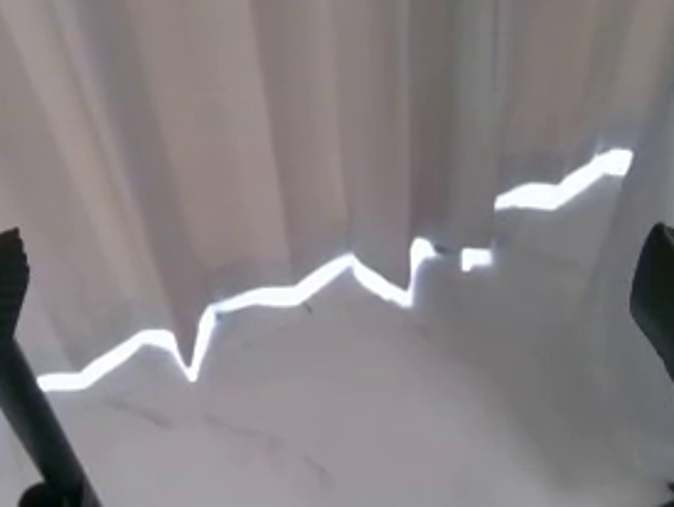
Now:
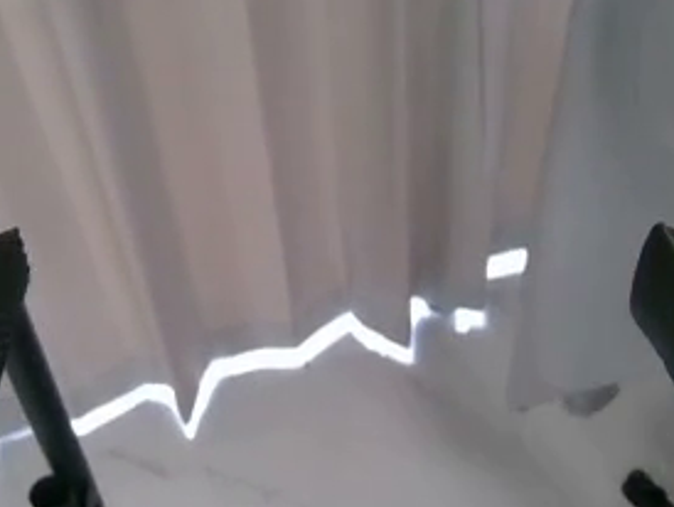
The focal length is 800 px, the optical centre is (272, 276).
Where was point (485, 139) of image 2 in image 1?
[497, 72]
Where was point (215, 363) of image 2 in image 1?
[213, 304]
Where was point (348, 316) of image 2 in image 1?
[347, 256]
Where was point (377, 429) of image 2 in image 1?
[382, 375]
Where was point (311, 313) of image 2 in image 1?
[309, 251]
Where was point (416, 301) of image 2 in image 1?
[419, 242]
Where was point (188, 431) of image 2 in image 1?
[190, 374]
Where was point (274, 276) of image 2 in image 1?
[274, 220]
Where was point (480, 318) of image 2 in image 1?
[486, 257]
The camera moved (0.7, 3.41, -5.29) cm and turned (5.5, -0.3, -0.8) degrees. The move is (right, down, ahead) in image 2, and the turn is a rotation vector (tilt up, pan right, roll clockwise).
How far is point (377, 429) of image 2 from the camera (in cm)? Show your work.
Match in image 1: (382, 375)
Lens distortion: small
Without the rotation = (382, 375) rotated by (-5.5, 0.3, 0.8) degrees = (386, 456)
Shift in y = 456 - 429 = 27 px
Pixels from centre = 456 - 276 = 180 px
Depth = (focal length * move down - pixels from centre * move ahead) / shift = (800 * 3.41 - 180 * (-5.29)) / 27 = (2728 - (-952.2)) / 27 = 3680.2 / 27 = 136.3 cm
